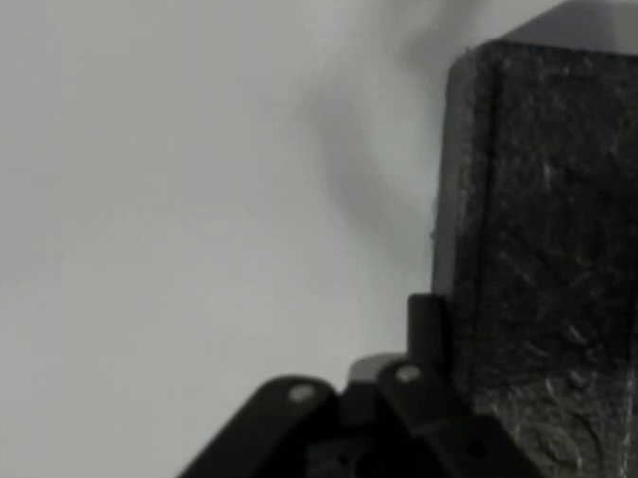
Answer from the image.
Locate the glossy white whiteboard with one point. (87,200)
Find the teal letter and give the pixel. I can't tell, because I don't see any teal letter.
